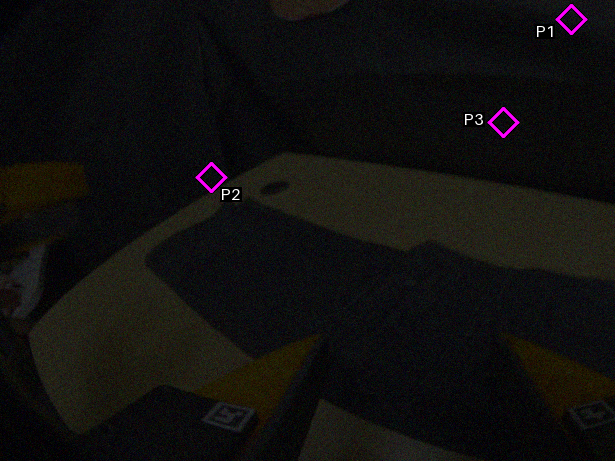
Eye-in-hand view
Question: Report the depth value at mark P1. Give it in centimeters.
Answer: ~20.3 centimeters.

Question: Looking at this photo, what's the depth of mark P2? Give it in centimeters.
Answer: ~97.4 centimeters.

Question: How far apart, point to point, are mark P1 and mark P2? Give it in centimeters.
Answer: ~102.0 centimeters.

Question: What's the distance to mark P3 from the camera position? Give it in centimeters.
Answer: ~38.6 centimeters.

